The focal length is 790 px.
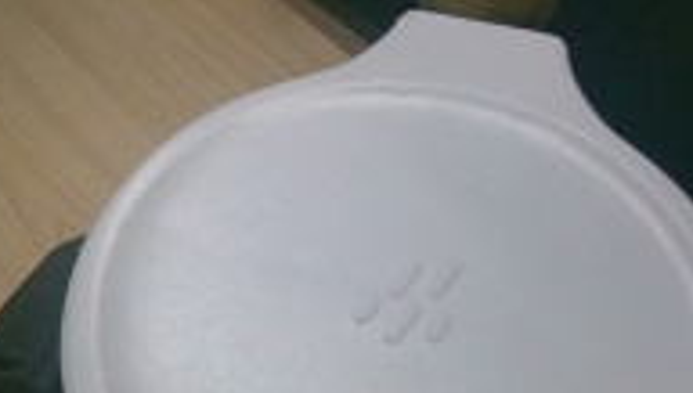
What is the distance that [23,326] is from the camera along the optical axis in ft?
0.257

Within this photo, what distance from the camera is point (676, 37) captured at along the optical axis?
16.91 inches

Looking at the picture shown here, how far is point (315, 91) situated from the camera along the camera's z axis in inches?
3.78

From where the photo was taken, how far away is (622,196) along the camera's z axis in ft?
0.289

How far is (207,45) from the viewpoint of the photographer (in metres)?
0.421

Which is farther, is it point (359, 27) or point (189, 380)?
point (359, 27)

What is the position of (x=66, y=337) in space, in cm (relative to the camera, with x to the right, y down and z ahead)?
(-2.7, 1.4, 7.4)

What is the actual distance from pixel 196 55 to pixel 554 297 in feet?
1.177

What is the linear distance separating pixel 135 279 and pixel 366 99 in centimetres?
3.6

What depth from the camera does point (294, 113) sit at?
0.308ft

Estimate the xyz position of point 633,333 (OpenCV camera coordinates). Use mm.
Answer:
(28, 13, 78)

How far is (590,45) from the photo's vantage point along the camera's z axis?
0.422 metres

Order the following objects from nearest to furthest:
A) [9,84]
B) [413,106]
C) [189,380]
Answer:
1. [189,380]
2. [413,106]
3. [9,84]

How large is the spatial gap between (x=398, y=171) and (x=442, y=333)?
0.067 ft

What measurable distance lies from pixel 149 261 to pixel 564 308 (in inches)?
1.66

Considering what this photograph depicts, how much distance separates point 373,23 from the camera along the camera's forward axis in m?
0.421

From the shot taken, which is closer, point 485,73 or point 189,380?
point 189,380

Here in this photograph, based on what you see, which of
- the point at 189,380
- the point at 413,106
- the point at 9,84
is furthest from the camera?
the point at 9,84

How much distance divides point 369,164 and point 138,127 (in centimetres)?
30.5

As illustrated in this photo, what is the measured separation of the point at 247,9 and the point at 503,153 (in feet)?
1.226

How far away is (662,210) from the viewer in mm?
87

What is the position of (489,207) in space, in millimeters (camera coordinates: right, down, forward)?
(15, 1, 87)
